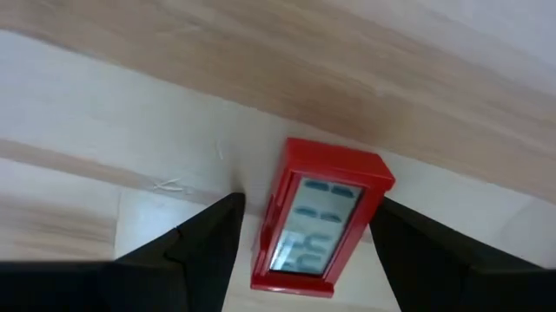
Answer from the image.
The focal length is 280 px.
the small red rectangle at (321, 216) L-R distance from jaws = Right: 0.1 inches.
